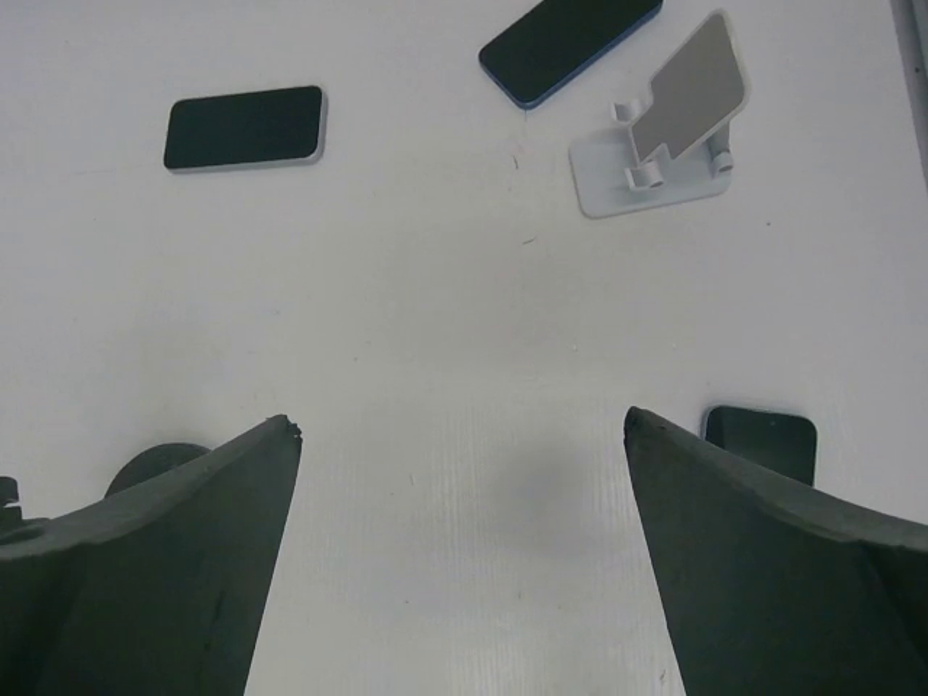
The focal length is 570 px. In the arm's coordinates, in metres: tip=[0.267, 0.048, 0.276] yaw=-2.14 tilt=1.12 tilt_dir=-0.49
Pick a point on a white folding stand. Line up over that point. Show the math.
White folding stand: pixel (660, 138)
Spot straight below the gripper: (519, 463)
Gap right in the picture ≈ 0.100 m
Gap up in the picture ≈ 0.207 m
Picture right, in the arm's axes = (cos(yaw), sin(yaw)) = (cos(-2.14), sin(-2.14)) = (-0.539, -0.842)
Picture up, in the arm's axes = (-sin(yaw), cos(yaw)) = (0.842, -0.539)
Move = gap right × picture right + gap up × picture up = 0.100 × (-0.539, -0.842) + 0.207 × (0.842, -0.539) = (0.120, -0.196) m
Goal = tip + move = (0.267, 0.048) + (0.120, -0.196) = (0.387, -0.148) m
Distance to move = √(0.120² + (-0.196)²) = 0.230 m
Lined up to begin with (within 0.02 m)? 0.230 ≥ 0.02, so no
